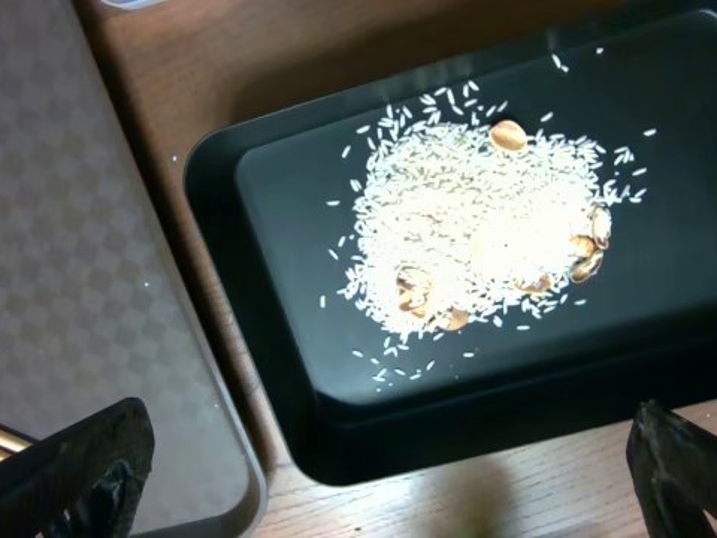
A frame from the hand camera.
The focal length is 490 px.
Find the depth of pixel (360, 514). The depth is 303 mm.
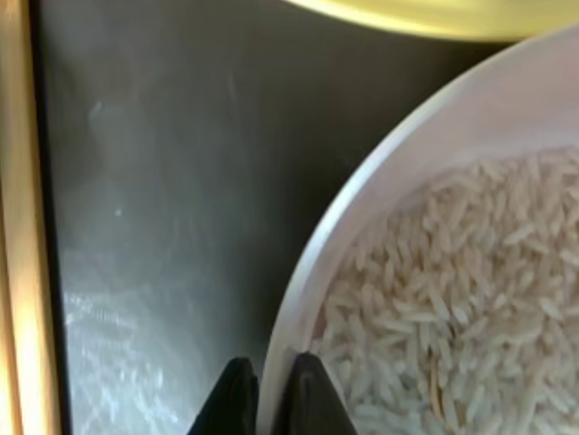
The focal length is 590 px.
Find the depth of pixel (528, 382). The depth is 109 mm.
